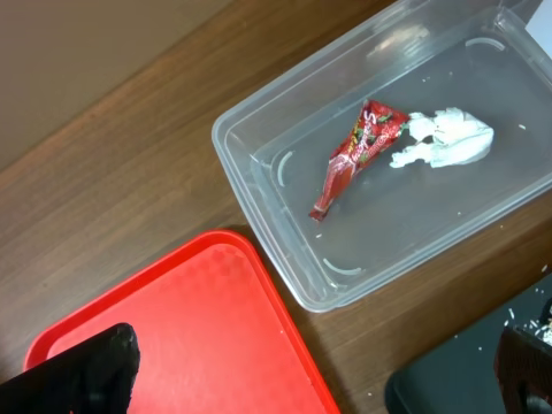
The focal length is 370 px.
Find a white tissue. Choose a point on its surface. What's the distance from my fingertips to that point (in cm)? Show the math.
Where the fingertips would meet: at (315, 343), depth ~ 9.5 cm
White tissue: at (461, 133), depth ~ 34.5 cm
Forward = object depth - fingertip depth = 34.5 - 9.5 = 25.0 cm
Right of the fingertips ~ 13.5 cm
Down from the fingertips ~ -10.2 cm
Distance = sqrt(forward**2 + right**2 + down**2) = sqrt(25.0**2 + 13.5**2 + (-10.2)**2) = 30.2 cm
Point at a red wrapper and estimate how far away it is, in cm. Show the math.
Location: (374, 133)
Edge pixels: (318, 219), (389, 107)
Apparent span = sqrt((389 - 318)**2 + (219 - 107)**2) = 133 px
True span ~ 13.3 cm
Depth = focal length * true span / apparent span = 370 * 13.3 / 133 = 37.0 cm
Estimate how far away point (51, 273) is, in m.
0.440
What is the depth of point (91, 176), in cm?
45.4
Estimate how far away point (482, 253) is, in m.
0.355
